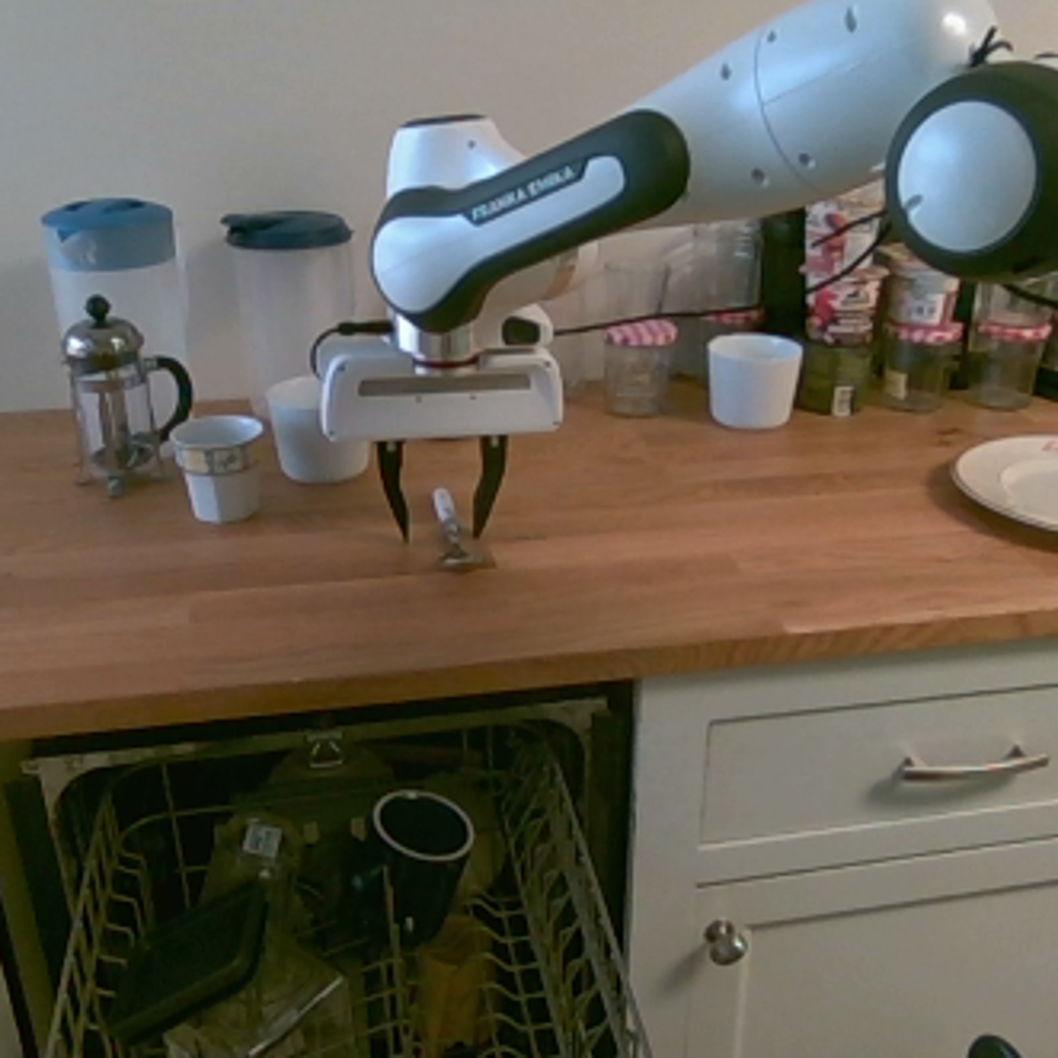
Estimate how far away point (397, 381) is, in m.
1.036
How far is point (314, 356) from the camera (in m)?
1.027
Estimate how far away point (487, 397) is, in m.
1.053
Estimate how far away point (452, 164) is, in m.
0.942
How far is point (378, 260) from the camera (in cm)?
86.9
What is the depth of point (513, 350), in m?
1.023
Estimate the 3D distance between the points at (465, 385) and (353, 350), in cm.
9.5
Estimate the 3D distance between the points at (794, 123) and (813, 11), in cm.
6.0
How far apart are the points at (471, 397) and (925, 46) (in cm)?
48.2
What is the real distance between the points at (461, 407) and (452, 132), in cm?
22.2
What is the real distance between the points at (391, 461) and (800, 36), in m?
0.498
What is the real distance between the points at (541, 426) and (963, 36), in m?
0.490
